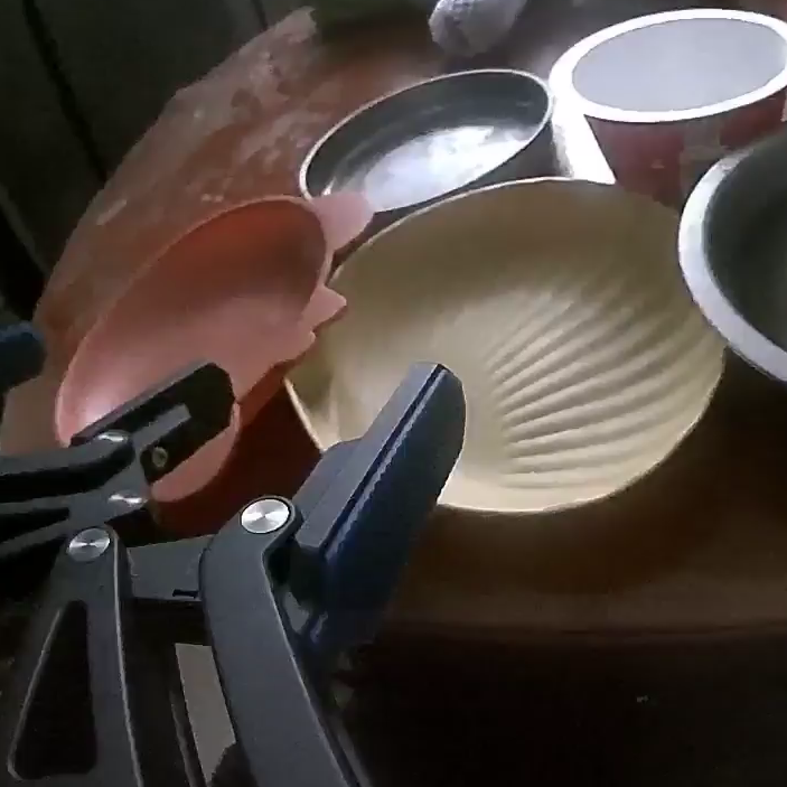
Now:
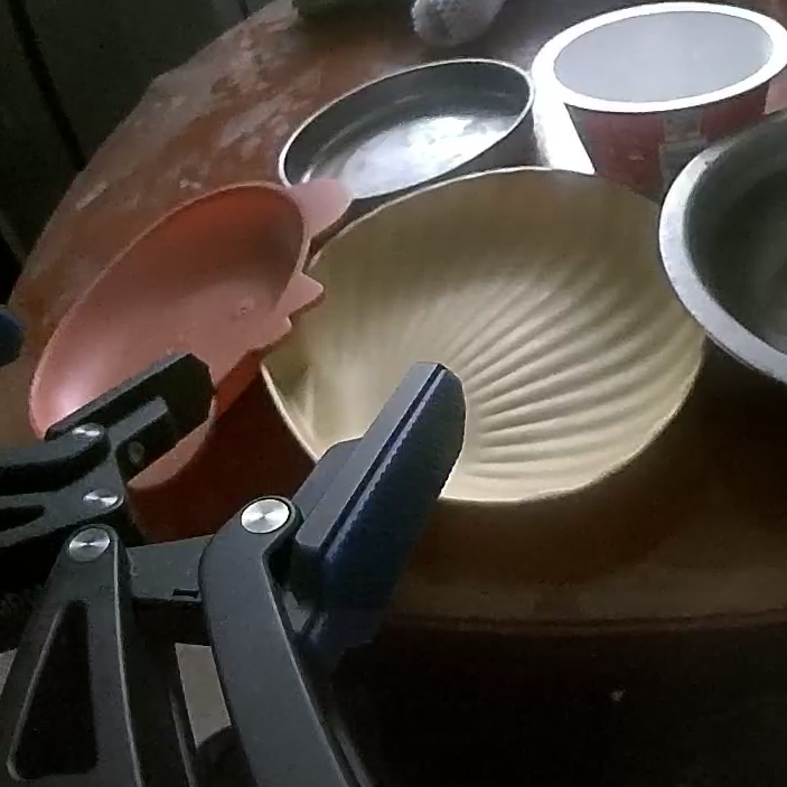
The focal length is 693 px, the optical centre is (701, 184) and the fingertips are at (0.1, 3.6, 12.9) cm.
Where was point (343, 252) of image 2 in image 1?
[365, 265]
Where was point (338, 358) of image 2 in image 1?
[362, 371]
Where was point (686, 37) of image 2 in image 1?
[704, 44]
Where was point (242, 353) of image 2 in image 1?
[266, 366]
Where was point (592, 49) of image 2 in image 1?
[611, 58]
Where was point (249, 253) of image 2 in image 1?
[271, 267]
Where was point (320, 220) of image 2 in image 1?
[341, 233]
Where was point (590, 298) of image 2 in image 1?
[611, 309]
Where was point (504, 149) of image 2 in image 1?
[524, 159]
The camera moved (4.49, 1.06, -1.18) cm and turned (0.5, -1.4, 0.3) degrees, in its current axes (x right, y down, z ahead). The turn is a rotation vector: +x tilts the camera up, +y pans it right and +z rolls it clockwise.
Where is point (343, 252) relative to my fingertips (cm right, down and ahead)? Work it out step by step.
Same point in image 1: (365, 265)
Lens distortion: too large to triangulate
Estimated depth ≈ 23.6 cm
Right of the camera ≈ -13.5 cm
Down from the camera ≈ 2.6 cm
From the fingertips = (right, down, depth) - fingertips = (-13.5, 2.6, 23.6) - (0.1, 3.6, 12.9) = (-13.6, -1.0, 10.7) cm
Would the fingertips close on that exact spot? no
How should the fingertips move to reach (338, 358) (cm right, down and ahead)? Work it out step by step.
Same point in image 1: (362, 371)
Lens distortion: too large to triangulate
Estimated depth ≈ 21.0 cm
Right of the camera ≈ -12.5 cm
Down from the camera ≈ 6.0 cm
From the fingertips = (right, down, depth) - fingertips = (-12.5, 6.0, 21.0) - (0.1, 3.6, 12.9) = (-12.6, 2.4, 8.1) cm
Would the fingertips close on that exact spot? no
